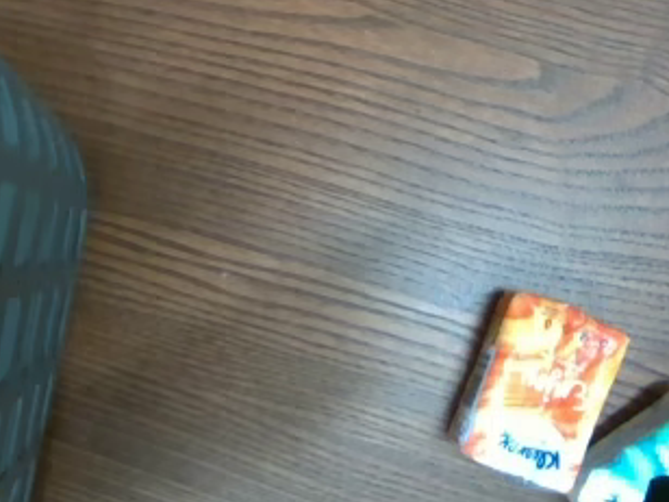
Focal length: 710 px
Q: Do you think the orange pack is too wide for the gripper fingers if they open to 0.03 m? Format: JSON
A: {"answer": true}
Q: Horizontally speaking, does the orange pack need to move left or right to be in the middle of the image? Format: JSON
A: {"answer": "left"}
